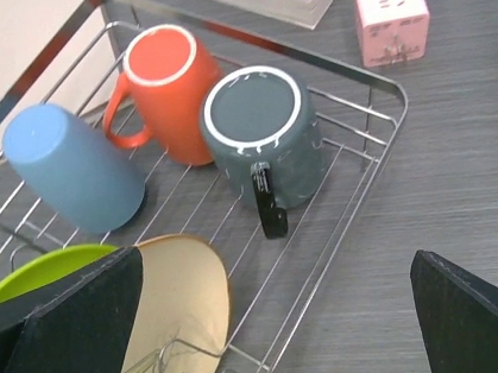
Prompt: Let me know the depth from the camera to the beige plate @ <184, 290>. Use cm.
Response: 29.8 centimeters

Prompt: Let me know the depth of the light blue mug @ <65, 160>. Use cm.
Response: 33.2 centimeters

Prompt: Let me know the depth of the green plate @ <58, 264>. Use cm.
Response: 29.3 centimeters

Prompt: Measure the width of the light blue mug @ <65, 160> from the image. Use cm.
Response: 6.7 centimeters

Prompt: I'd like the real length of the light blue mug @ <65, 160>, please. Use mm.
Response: 118 millimeters

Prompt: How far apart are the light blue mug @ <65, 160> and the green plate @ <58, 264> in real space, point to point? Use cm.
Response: 8.0 centimeters

